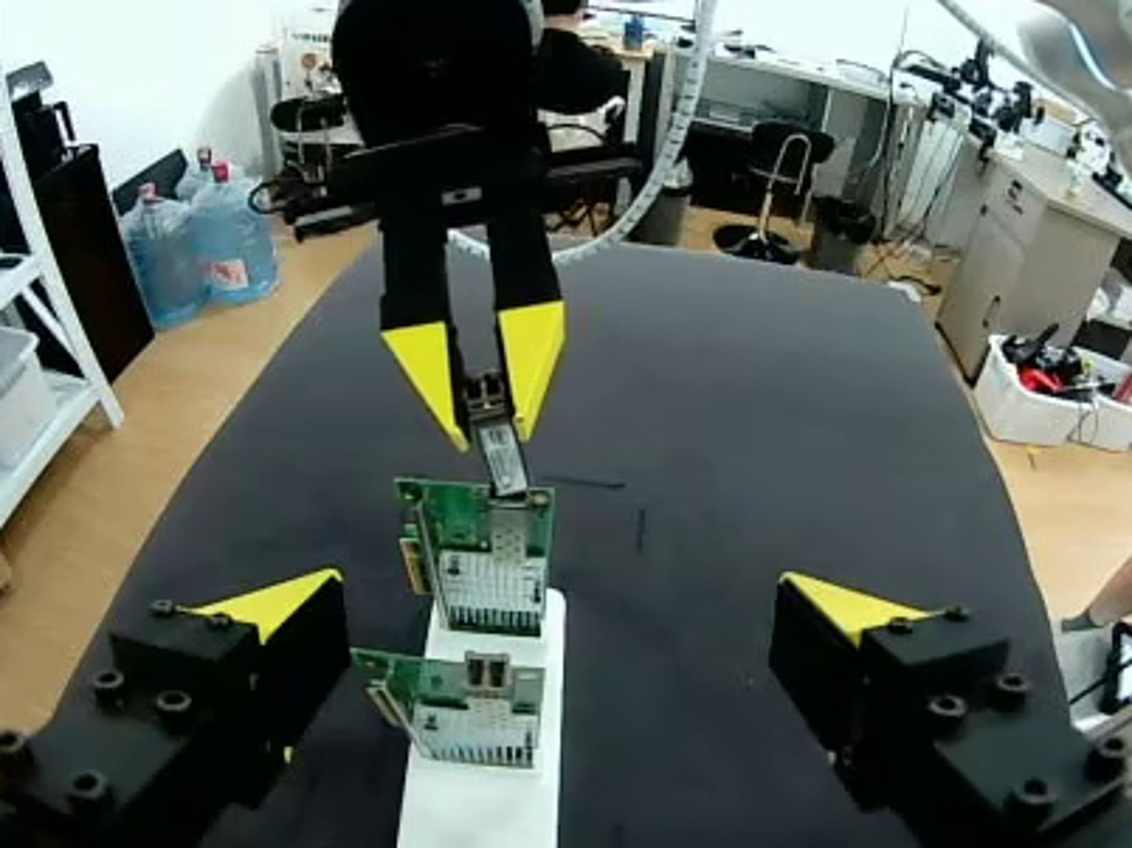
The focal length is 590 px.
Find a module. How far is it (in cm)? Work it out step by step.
Location: (477, 547)
Edges: (399, 550), (548, 565)
Span in the image = √((548 - 399)² + (565 - 550)²) = 150 px
Actual span ≈ 6.8 cm
Distance = focal length × actual span / span in the image = 590 × 6.8 / 150 = 26.7 cm
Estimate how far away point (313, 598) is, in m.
0.096
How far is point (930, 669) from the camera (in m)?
0.063
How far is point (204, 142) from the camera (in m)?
2.106
